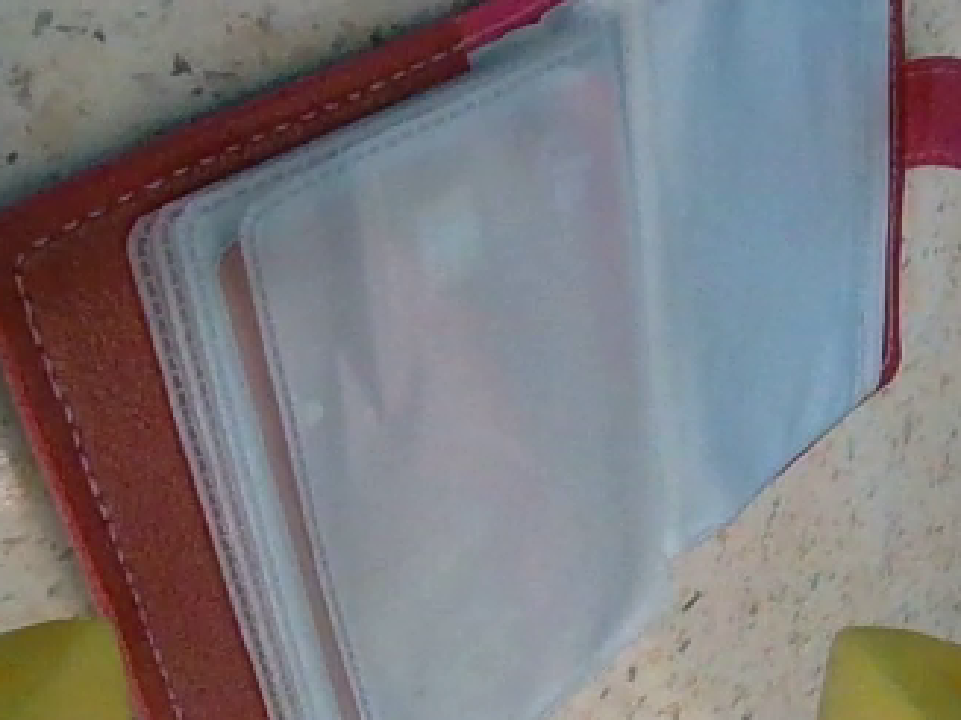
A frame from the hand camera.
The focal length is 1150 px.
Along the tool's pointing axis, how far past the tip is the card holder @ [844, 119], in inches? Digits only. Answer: 4.2
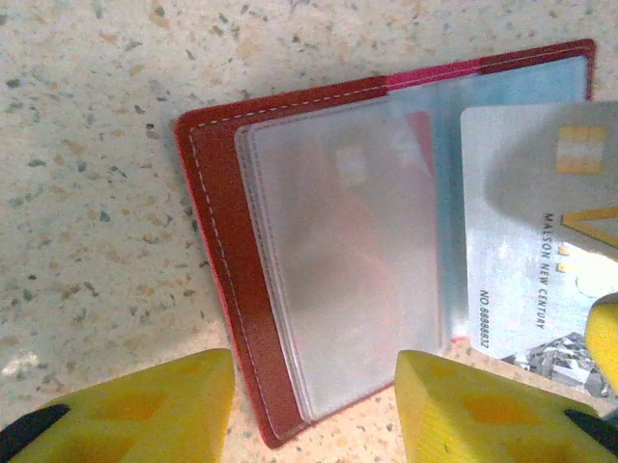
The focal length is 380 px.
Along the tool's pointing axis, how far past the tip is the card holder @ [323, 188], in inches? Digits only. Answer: 1.1
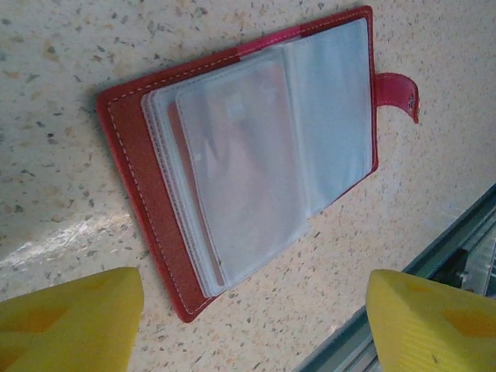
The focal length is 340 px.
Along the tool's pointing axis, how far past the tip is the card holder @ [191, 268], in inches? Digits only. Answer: 1.5
